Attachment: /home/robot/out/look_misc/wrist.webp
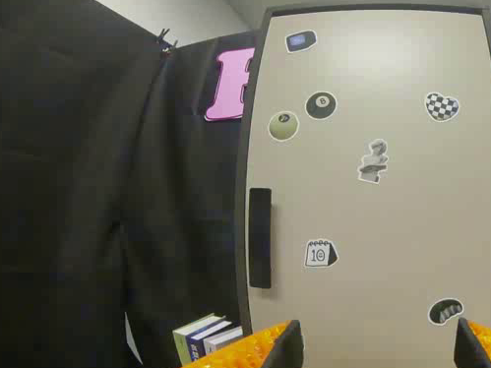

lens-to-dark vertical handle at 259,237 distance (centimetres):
41.7
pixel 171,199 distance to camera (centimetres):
115.5
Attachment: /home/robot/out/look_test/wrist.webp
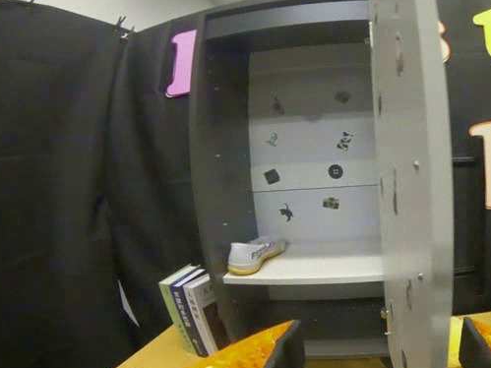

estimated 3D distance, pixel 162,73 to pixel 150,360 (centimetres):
77.7
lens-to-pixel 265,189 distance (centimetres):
59.9
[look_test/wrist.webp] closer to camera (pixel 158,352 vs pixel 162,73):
pixel 158,352
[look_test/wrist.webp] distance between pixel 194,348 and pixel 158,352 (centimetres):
12.3
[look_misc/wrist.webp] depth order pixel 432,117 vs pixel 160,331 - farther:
pixel 160,331
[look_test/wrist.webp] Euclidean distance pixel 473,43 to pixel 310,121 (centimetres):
41.6
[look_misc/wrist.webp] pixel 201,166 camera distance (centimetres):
112.9
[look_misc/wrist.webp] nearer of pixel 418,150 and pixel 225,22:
pixel 418,150
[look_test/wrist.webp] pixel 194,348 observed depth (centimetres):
61.0
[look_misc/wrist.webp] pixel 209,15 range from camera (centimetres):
227.9
